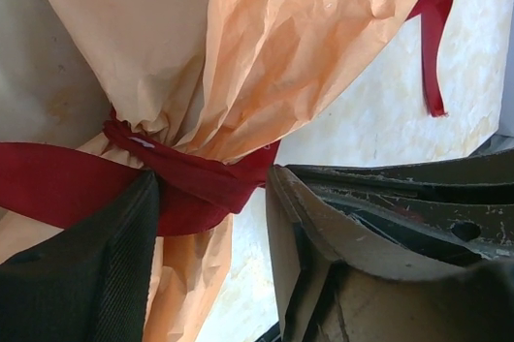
1. Does the dark red ribbon at pixel (188,172) sit on the left-hand side of the gripper in this picture? Write 1 for yes and 0 for no.
1
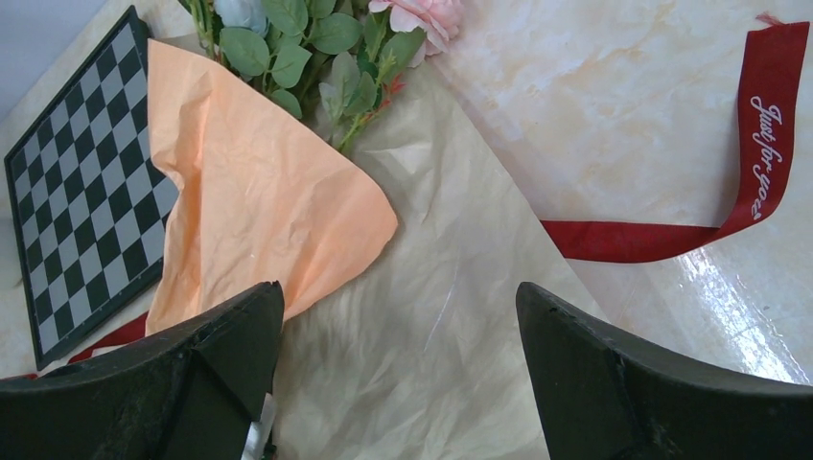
2. Does the cream sheet at pixel (431,326) sit on the left-hand side of the gripper in this picture? Write 1 for yes and 0 for no.
0
